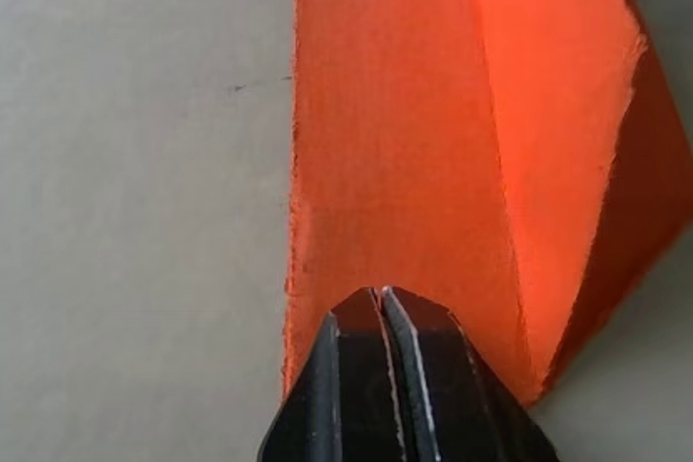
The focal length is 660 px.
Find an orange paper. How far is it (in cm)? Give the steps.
Pixel: (493, 164)
Endpoints: (295, 129), (685, 141)
Span in the image = √((685 - 295)² + (141 - 129)²) = 390 px
Actual span ≈ 6.5 cm
Depth = focal length × actual span / span in the image = 660 × 6.5 / 390 = 11.0 cm
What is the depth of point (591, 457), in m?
0.089
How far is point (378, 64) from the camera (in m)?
0.124
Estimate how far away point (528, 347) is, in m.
0.096
